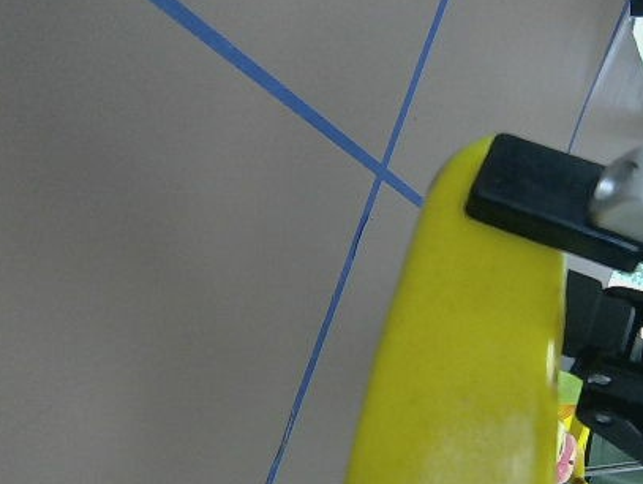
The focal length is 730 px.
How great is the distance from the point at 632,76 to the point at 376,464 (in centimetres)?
108.1

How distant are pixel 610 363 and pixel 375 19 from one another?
0.42m

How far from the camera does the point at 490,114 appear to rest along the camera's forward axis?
0.74 m

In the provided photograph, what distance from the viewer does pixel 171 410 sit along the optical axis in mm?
476

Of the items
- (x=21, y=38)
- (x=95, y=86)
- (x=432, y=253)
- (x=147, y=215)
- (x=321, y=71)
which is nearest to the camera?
(x=432, y=253)

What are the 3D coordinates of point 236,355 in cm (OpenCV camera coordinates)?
(-6.0, 8.0, 51.5)

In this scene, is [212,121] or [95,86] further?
[212,121]

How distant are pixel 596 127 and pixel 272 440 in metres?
0.67

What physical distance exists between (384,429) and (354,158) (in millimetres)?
443

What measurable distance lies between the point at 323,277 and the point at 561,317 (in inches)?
16.76

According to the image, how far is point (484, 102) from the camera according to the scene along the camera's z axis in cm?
72.3

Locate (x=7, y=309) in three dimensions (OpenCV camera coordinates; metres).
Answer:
(-0.156, 0.033, 0.368)

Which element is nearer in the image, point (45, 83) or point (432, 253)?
point (432, 253)

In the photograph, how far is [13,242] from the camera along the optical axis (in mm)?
362

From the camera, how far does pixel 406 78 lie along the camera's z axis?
0.61m

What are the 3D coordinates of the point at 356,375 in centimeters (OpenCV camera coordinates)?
(3.1, 12.0, 65.2)

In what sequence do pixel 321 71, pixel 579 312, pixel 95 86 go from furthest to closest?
pixel 321 71
pixel 95 86
pixel 579 312

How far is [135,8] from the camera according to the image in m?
0.39

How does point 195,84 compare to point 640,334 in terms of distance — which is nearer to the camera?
point 640,334

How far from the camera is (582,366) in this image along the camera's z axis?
18.9cm

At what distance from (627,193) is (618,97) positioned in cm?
99.6

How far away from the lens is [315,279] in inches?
22.35

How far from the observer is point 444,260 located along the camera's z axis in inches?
6.22
